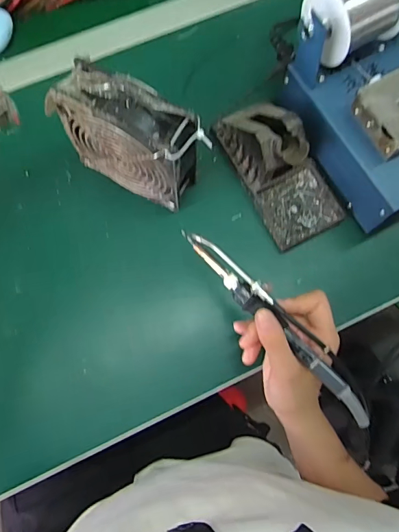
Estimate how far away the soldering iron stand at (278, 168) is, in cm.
41.5
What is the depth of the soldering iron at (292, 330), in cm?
34.2
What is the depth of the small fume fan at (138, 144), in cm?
39.2
